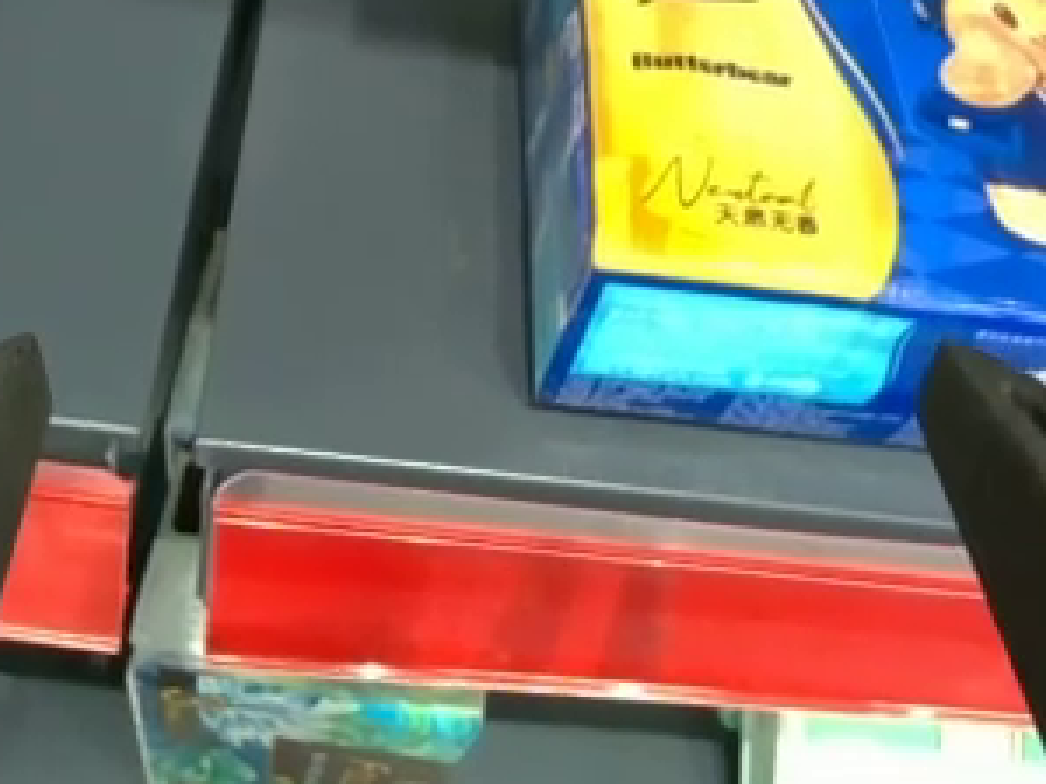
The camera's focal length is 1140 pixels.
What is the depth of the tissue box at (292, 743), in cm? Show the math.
Actual size ≈ 14.2 cm
Edge pixels: (138, 727), (455, 761)
Size in pixels = sqrt((455 - 138)^2 + (761 - 727)^2) = 319 px
Distance from the camera = focal length * actual size / size in pixels = 1140 * 14.2 / 319 = 50.7 cm
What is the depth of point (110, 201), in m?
0.251
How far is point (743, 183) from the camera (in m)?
0.213
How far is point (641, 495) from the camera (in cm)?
23.5
